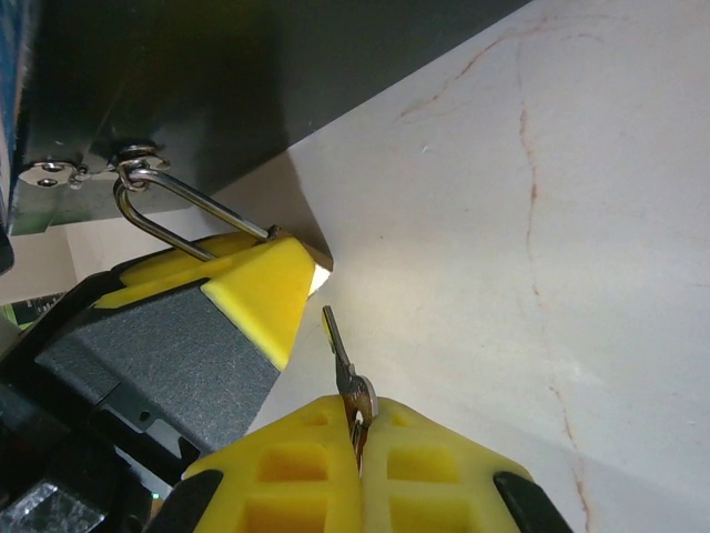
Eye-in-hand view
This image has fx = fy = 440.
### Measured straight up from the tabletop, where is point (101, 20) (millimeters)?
around 76 millimetres

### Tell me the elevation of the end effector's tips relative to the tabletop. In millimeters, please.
around 43 millimetres

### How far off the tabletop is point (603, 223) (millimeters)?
around 0 millimetres

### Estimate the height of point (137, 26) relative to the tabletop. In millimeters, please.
around 71 millimetres

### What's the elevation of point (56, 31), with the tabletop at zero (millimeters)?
around 81 millimetres

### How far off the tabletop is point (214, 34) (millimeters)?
around 59 millimetres

